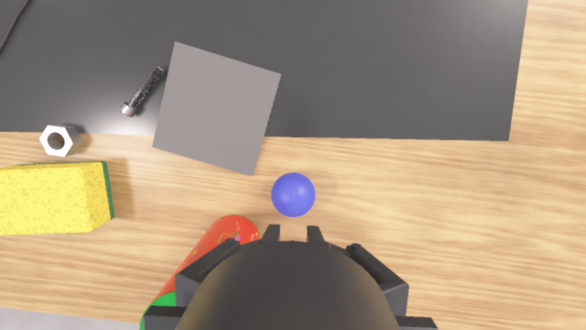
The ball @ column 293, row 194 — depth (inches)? Approx. 9.7 in
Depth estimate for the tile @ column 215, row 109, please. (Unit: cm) Approx. 26.9 cm
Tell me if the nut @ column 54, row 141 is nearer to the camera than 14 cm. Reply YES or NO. NO
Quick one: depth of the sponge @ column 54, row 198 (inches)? Approx. 9.9 in
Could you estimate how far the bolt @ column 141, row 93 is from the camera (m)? Approx. 0.262 m
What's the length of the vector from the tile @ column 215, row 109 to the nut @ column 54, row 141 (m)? Approx. 0.152 m
